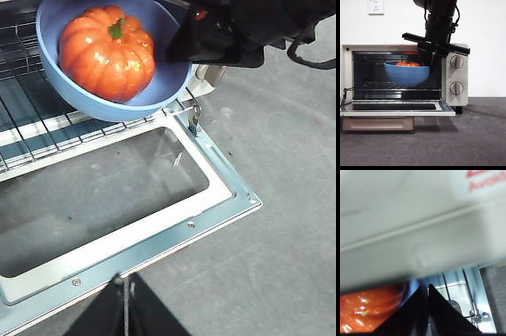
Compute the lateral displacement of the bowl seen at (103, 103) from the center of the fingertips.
1.9 cm to the left
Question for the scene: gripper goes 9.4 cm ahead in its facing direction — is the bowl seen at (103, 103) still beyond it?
yes
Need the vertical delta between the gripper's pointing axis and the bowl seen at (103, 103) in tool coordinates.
2.3 cm up
